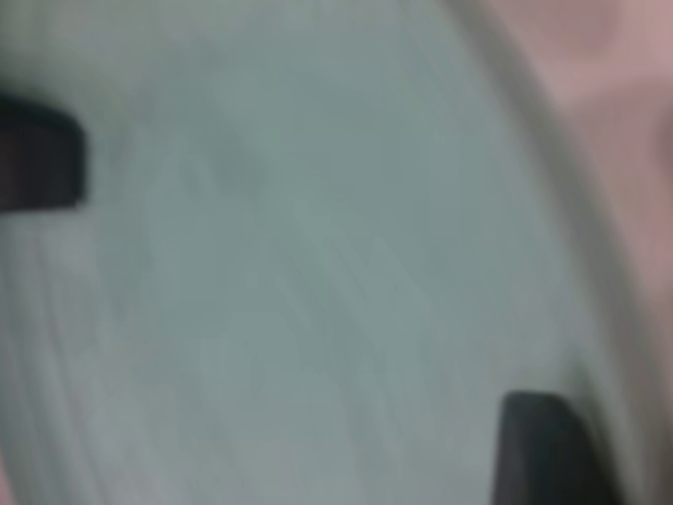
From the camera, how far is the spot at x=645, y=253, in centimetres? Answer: 27.4 cm
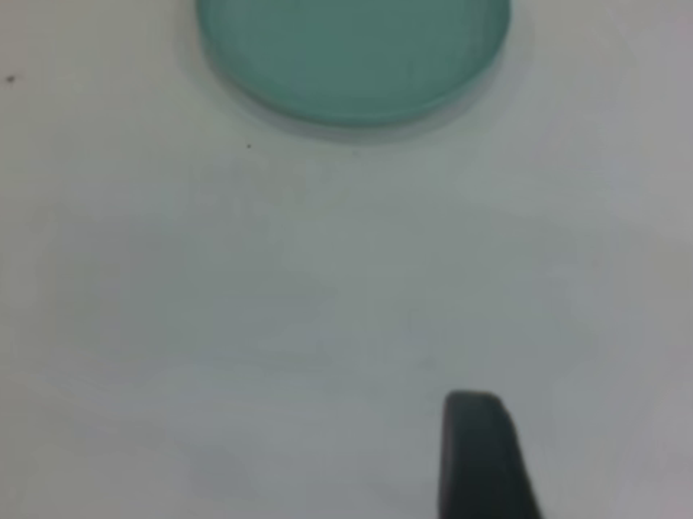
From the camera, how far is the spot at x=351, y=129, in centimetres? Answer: 53.9 cm
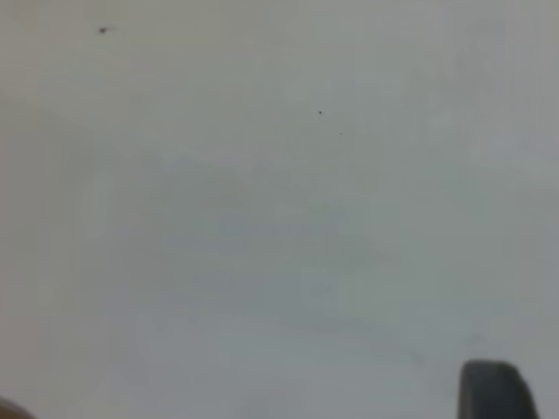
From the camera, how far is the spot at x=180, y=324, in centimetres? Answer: 46.7 cm
